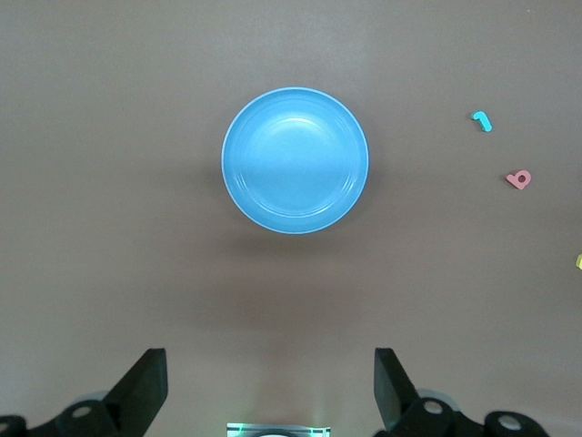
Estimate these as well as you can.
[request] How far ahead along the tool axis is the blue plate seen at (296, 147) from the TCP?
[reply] Around 13 inches.
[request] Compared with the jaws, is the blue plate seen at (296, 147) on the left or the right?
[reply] Right.
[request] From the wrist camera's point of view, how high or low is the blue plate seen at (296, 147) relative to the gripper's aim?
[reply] 5 inches up.
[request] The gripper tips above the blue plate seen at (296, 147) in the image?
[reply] No.
